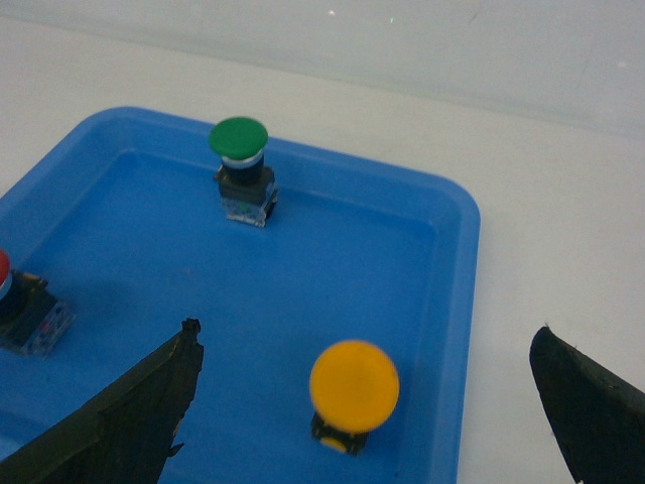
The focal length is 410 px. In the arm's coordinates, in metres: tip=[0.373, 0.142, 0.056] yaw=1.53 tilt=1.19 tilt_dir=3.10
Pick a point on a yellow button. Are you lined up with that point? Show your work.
Yellow button: at (353, 393)
Where the gripper would land, going straight down: (348, 430)
Error right in the picture ≈ 0.001 m
Error up in the picture ≈ 0.014 m
Picture right, in the arm's axes = (cos(yaw), sin(yaw)) = (cos(1.53), sin(1.53)) = (0.041, 0.999)
Picture up, in the arm's axes = (-sin(yaw), cos(yaw)) = (-0.999, 0.041)
Move = error right · picture right + error up · picture up = 0.001 · (0.041, 0.999) + 0.014 · (-0.999, 0.041) = (-0.014, 0.002) m
Goal = tip + move = (0.373, 0.142) + (-0.014, 0.002) = (0.359, 0.144) m
Length of the move = √((-0.014)² + 0.002²) = 0.014 m
Lined up (within 0.02 m)? 0.014 < 0.02, so yes
